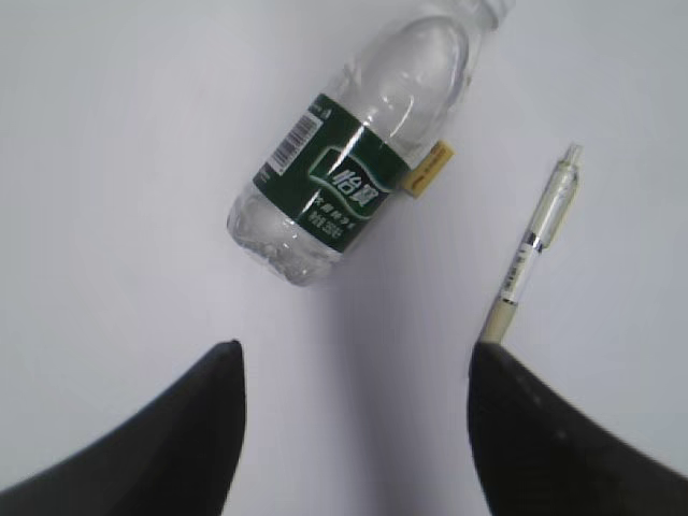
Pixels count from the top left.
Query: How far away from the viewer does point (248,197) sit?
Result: It's about 25.2 cm away.
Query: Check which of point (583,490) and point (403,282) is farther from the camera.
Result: That would be point (403,282).
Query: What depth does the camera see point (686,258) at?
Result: Somewhere near 31.4 cm.
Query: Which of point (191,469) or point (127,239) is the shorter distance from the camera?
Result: Point (191,469), by the look of it.
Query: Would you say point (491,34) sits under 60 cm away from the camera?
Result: Yes.
